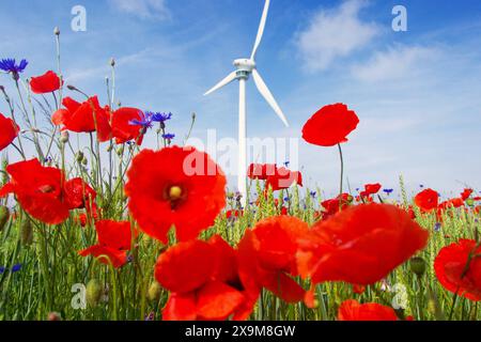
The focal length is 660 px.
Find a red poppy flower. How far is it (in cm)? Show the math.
Pixel: (359, 245)
Edge pixels: (297, 262), (427, 231)
Span in pixels = √((427 - 297)² + (262 - 231)²) = 134 px
Physical span ≈ 7.0 cm
Depth = focal length · physical span / span in pixels = 660 · 7.0 / 134 = 34.5 cm
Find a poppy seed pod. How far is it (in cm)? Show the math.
Pixel: (93, 292)
Edge pixels: (92, 306), (94, 279)
Span in pixels = √((94 - 92)² + (306 - 279)²) = 27 px
Physical span ≈ 1.9 cm
Depth = focal length · physical span / span in pixels = 660 · 1.9 / 27 = 46.4 cm
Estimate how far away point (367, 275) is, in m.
0.351
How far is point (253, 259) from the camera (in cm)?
37.6
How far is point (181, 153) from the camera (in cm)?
40.9
